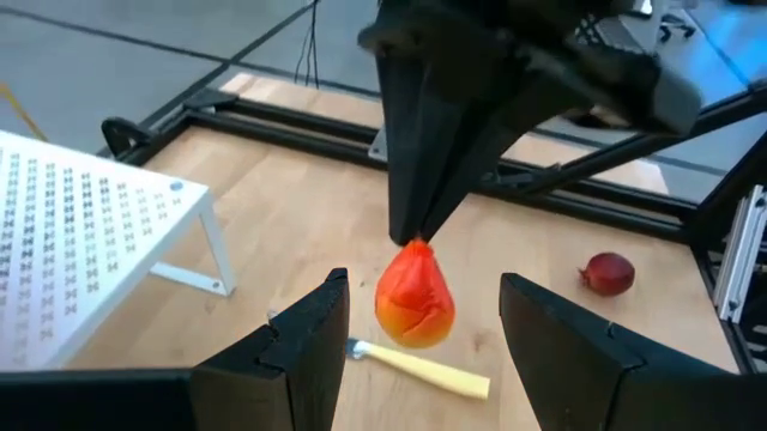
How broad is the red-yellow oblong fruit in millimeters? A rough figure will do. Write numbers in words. twenty-five millimetres
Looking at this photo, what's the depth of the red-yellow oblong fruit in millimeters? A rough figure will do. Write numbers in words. one hundred twenty-six millimetres
